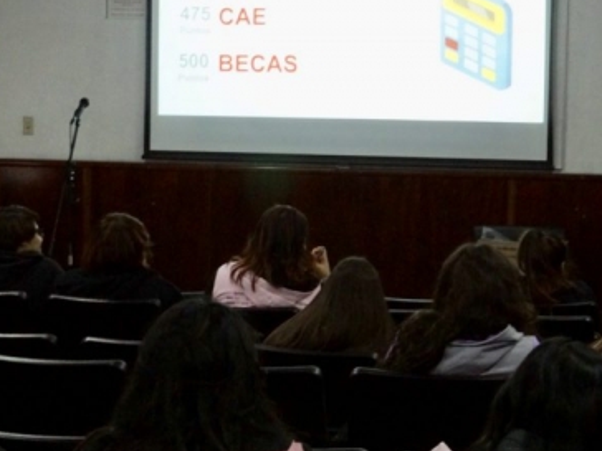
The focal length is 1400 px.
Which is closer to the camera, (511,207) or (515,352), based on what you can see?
(515,352)

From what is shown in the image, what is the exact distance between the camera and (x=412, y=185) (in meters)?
8.92

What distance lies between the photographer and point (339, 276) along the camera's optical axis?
4.35 m

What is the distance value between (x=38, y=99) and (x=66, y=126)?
10.8 inches

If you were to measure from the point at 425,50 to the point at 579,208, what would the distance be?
141 centimetres

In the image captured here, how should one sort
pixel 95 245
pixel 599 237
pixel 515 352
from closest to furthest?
pixel 515 352
pixel 95 245
pixel 599 237

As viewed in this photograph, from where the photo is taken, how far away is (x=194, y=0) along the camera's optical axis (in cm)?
913

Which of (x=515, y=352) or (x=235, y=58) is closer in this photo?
(x=515, y=352)

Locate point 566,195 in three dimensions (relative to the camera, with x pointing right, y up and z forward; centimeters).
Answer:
(167, 19, 880)

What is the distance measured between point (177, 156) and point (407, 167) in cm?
153

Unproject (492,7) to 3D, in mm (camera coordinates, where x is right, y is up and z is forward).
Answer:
(1214, 1388, 8891)

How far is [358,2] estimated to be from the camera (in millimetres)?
9029

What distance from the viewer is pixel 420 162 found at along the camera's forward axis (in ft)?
29.7

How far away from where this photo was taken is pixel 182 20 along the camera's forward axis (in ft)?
30.0

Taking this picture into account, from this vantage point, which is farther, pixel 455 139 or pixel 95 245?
pixel 455 139

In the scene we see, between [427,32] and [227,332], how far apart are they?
6632 millimetres

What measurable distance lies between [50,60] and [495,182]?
3.10 meters

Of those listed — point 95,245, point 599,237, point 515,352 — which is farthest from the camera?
point 599,237

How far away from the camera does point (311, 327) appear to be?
14.4 ft

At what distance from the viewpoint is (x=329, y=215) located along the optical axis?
9.01m

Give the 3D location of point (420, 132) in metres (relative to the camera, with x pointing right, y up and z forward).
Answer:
(0.78, 0.60, 9.07)

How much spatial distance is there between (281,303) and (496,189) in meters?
3.79

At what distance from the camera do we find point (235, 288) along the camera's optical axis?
538cm
